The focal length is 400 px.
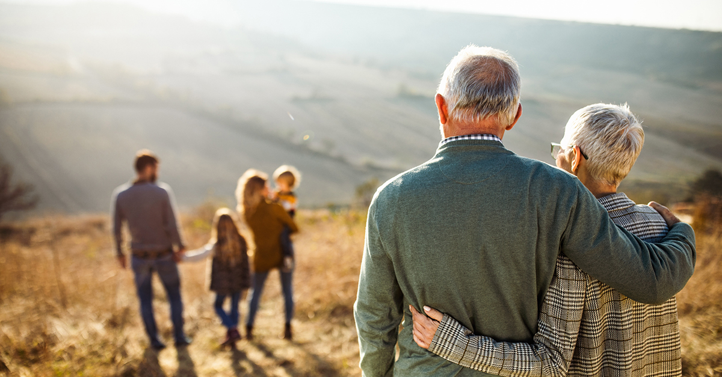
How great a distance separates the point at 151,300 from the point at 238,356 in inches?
39.1

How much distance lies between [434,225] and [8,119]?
34400 mm

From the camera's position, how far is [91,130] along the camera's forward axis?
27688 mm

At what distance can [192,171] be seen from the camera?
25984 mm

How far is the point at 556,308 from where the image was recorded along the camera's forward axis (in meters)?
1.16

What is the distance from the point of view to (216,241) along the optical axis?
3.69 m

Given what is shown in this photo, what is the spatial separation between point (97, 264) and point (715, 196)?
1088 centimetres

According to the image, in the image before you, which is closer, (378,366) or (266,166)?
(378,366)

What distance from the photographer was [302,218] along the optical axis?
9.38 m

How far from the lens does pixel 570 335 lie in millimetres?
1167

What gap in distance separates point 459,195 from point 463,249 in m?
0.15

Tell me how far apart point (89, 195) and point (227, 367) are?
24848 millimetres

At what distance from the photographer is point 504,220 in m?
1.05

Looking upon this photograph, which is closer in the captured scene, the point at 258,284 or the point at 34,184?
the point at 258,284

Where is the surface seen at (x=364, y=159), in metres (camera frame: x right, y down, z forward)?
(0.26, -1.97, 26.48)

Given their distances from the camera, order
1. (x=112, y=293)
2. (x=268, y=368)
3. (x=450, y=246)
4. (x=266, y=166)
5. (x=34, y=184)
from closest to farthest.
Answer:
1. (x=450, y=246)
2. (x=268, y=368)
3. (x=112, y=293)
4. (x=34, y=184)
5. (x=266, y=166)

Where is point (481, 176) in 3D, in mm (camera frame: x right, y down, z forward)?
(323, -32, 1069)

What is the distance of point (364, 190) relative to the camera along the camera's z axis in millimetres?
10859

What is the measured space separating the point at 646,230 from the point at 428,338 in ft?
2.63

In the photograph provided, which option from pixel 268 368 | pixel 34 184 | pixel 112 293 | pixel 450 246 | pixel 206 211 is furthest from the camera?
pixel 34 184

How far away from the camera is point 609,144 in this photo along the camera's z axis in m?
1.31

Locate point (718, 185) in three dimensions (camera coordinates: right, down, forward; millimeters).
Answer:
(6056, -51, 6727)

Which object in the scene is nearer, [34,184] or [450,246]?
[450,246]
